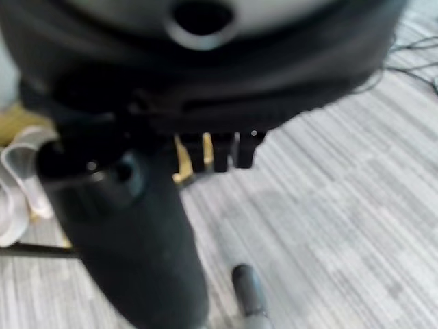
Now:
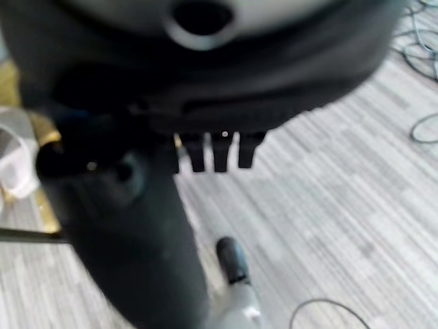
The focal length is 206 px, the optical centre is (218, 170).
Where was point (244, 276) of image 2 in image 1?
[261, 309]
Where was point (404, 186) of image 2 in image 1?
[435, 223]
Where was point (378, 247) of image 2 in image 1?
[407, 287]
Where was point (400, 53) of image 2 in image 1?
[429, 83]
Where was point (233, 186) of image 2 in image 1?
[252, 210]
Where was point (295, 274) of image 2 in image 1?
[316, 311]
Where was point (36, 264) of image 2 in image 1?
[51, 276]
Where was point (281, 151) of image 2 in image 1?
[303, 177]
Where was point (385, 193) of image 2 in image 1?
[415, 229]
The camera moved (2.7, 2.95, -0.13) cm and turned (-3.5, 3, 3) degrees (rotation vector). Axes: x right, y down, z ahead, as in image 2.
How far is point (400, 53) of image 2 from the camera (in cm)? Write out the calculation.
Match in image 1: (429, 83)
Lens distortion: small
With the camera's turn undone = (429, 83) rotated by (3.5, -3, -3) degrees = (409, 62)
Disparity in x = 409 − 400 = 9 px, too small to triangulate
Depth by eye ≈ 64.6 cm
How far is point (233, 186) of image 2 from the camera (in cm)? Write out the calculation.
Match in image 1: (252, 210)
Lens distortion: small
With the camera's turn undone = (252, 210) rotated by (3.5, -3, -3) degrees = (242, 195)
Disparity in x = 242 − 233 = 9 px, too small to triangulate
Depth by eye ≈ 62.0 cm
